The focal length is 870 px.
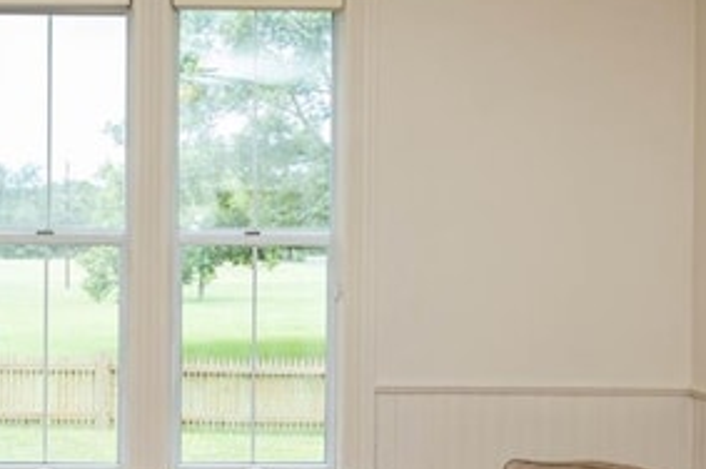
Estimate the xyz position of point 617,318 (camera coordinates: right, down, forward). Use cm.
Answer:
(102, 33, 366)

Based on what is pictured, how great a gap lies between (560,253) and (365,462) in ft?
3.70

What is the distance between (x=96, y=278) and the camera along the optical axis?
11.0 feet

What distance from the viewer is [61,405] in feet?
10.9

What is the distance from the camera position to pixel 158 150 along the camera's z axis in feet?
11.0

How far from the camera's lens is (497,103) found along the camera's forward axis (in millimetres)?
3592

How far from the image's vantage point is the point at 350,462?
3.45m

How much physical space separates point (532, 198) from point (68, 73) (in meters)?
1.90

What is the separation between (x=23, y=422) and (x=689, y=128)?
2886 mm

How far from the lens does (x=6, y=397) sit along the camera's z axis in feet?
10.8

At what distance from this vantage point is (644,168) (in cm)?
368

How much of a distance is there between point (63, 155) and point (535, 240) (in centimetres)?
190

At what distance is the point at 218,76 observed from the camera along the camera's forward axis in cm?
346

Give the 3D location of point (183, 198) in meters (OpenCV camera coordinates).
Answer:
(-0.68, -0.14, 3.44)

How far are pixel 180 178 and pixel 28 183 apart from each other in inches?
23.9

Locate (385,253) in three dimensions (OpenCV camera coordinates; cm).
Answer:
(11, 7, 350)

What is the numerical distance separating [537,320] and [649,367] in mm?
484

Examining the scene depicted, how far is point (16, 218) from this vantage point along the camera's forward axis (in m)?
3.33
